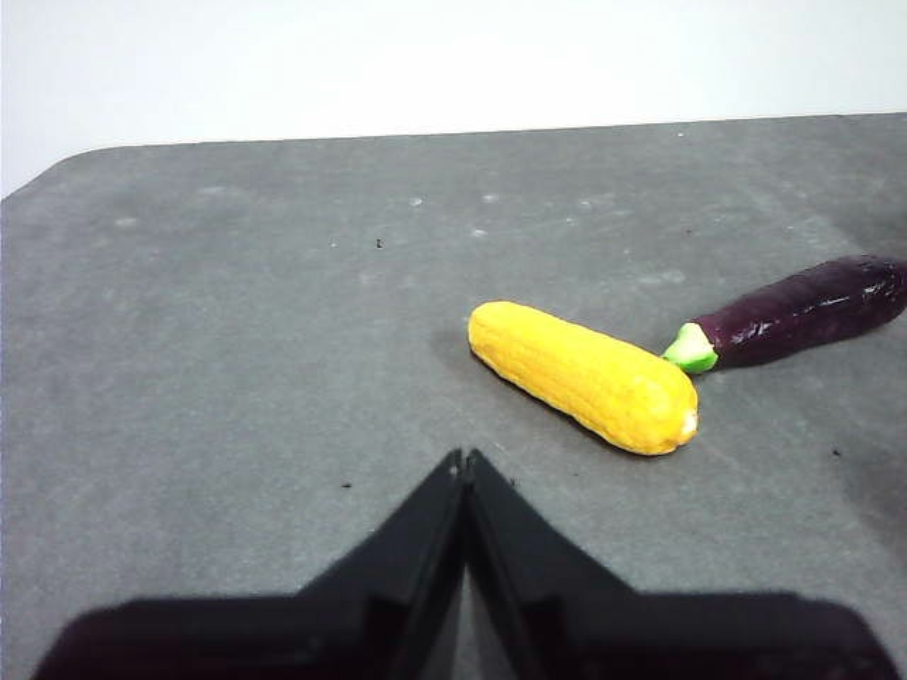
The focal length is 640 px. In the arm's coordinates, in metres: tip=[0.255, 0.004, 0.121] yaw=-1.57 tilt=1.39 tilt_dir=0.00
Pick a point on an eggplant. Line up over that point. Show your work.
Eggplant: pixel (839, 298)
Going straight down, the gripper lands: below the image
Offset right in the image ≈ 0.197 m
Offset up in the image ≈ 0.206 m
Image right, in the arm's axes = (cos(yaw), sin(yaw)) = (cos(-1.57), sin(-1.57)) = (0.001, -1.000)
Image up, in the arm's axes = (-sin(yaw), cos(yaw)) = (1.000, 0.001)
Move = offset right × image right + offset up × image up = 0.197 × (0.001, -1.000) + 0.206 × (1.000, 0.001) = (0.206, -0.197) m
Target = tip + move = (0.255, 0.004) + (0.206, -0.197) = (0.461, -0.193) m
Distance to move = √(0.206² + (-0.197)²) = 0.285 m
Lined up to begin with (within 0.02 m)? 0.285 ≥ 0.02, so no
